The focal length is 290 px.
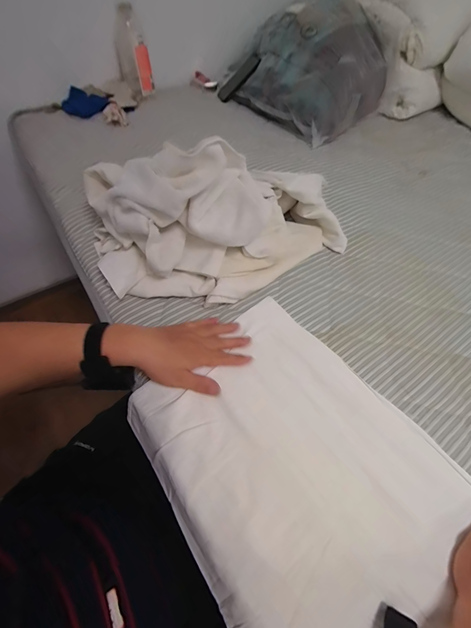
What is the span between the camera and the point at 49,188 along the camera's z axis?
2.276ft

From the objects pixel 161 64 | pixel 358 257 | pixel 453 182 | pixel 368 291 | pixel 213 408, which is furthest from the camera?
pixel 161 64

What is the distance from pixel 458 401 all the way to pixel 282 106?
0.918m

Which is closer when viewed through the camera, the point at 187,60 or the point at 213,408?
the point at 213,408

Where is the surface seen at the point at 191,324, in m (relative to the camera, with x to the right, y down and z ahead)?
(-0.078, 0.019, 0.509)

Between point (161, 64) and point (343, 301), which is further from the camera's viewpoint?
point (161, 64)

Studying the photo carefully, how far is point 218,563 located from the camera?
344 mm

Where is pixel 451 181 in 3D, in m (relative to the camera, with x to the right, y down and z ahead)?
(0.661, -0.405, 0.876)

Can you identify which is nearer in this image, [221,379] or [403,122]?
[221,379]

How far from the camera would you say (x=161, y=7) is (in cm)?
80.8

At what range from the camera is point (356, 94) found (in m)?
0.857

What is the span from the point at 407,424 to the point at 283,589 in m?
0.276

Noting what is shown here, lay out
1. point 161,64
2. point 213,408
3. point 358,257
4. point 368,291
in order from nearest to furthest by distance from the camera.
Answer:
point 213,408
point 368,291
point 358,257
point 161,64

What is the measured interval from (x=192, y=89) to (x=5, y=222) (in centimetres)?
76.9

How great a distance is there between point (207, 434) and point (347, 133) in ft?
3.446

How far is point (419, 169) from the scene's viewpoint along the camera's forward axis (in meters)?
0.903

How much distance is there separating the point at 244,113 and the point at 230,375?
3.093 ft

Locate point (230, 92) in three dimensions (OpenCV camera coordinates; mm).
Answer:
(-18, -793, 1025)

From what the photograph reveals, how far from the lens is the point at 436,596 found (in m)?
0.337

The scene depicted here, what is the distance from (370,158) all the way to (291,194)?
0.530 m

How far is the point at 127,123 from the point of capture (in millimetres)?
858

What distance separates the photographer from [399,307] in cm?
57.5
